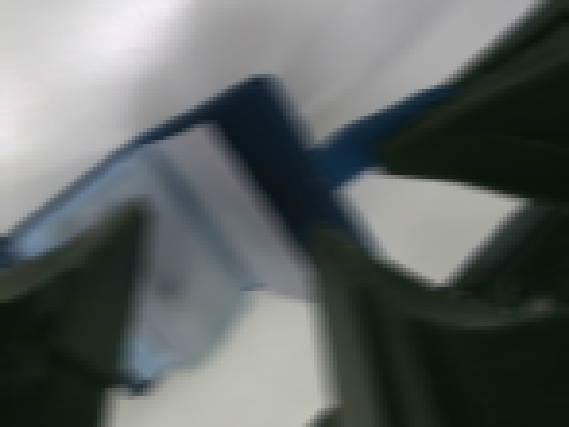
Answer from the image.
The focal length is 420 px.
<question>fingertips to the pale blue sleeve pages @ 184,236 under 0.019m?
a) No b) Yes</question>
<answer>a) No</answer>
